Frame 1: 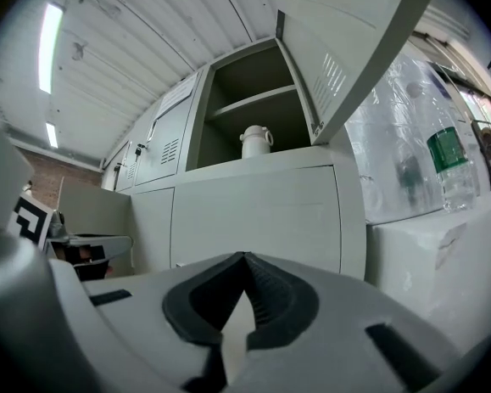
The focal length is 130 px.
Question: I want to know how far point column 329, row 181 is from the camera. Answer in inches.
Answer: 5.5 inches

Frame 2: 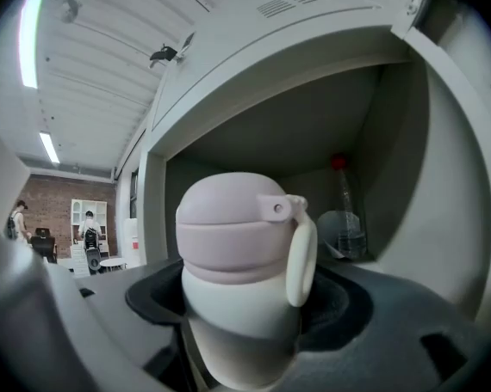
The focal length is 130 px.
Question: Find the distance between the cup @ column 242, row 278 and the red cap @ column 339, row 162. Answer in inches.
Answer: 13.0 inches

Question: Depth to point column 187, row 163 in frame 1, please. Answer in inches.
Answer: 10.0 inches

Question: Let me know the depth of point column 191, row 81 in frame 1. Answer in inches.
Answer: 13.3 inches

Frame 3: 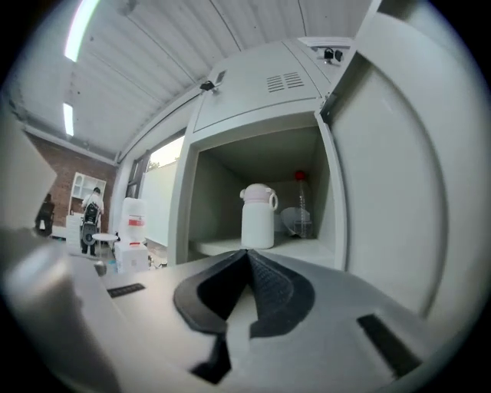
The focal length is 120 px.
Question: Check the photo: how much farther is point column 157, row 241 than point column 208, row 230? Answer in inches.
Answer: 45.8 inches

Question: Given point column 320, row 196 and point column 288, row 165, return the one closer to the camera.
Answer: point column 320, row 196

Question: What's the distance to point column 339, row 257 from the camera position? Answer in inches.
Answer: 3.6 inches

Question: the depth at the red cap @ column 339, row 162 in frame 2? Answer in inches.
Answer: 10.4 inches

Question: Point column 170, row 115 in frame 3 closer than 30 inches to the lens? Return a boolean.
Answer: false

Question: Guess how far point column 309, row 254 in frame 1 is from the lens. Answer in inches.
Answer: 5.3 inches

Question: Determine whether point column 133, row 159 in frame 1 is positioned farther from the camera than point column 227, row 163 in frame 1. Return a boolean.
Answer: true

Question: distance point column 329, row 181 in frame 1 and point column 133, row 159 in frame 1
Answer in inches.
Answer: 26.3 inches

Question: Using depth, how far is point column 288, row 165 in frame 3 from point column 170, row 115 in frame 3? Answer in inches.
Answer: 78.0 inches

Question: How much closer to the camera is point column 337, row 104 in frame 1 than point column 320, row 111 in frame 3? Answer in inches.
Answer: 1.1 inches

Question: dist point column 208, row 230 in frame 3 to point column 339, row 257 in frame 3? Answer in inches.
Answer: 10.6 inches

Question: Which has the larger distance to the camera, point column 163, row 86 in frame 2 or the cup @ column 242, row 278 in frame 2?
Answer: point column 163, row 86 in frame 2

